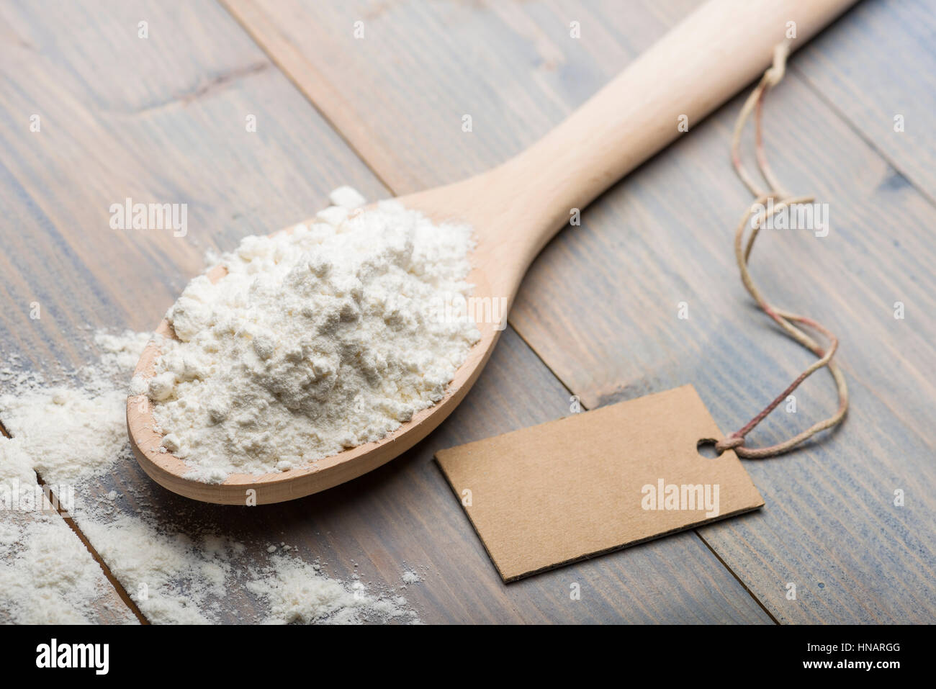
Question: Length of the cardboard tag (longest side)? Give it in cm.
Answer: 5.0 centimetres

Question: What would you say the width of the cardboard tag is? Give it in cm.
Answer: 2.6 centimetres

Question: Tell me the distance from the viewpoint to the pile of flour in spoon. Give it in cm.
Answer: 19.1 centimetres

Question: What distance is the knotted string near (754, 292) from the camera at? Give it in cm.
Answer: 22.8 centimetres

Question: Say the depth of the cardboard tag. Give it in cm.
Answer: 21.1 centimetres

